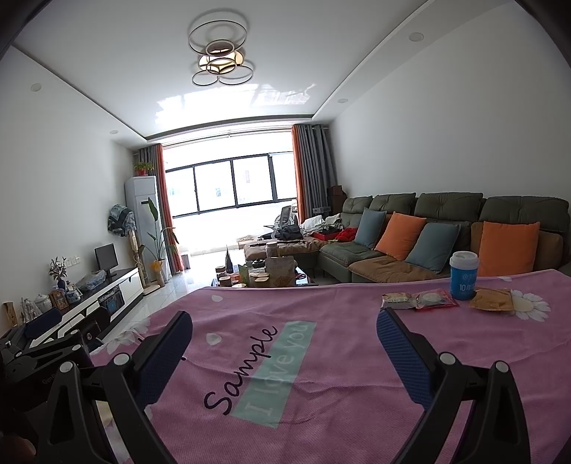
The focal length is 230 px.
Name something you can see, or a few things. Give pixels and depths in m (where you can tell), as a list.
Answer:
- flat tan foil packet (490,300)
- red-edged clear packet (434,299)
- brown-and-white wrapper (396,300): 0.314 m
- blue cup (463,275): 0.271 m

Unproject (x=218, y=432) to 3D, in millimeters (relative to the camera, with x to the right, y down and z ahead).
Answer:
(-57, 167, 129)

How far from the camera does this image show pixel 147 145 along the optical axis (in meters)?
3.189

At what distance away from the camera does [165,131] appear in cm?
298.3

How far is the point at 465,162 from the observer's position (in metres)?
1.262

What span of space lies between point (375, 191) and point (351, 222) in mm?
519

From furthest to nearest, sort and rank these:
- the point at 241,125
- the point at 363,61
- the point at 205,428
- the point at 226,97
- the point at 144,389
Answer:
the point at 241,125, the point at 226,97, the point at 363,61, the point at 205,428, the point at 144,389

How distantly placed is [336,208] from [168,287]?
2.771m

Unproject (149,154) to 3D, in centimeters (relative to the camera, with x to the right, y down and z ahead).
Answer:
(-229.0, -135.7, 321.7)

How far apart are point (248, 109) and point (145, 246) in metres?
2.487

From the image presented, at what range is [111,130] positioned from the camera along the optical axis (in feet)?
7.058

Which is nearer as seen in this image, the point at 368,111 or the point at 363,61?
the point at 363,61

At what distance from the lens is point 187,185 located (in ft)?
14.947

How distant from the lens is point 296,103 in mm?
2937

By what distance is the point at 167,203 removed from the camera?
336.2 centimetres

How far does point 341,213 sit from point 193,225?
310.7 centimetres

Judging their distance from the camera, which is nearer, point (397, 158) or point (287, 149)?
point (397, 158)

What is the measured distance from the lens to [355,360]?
0.699 feet
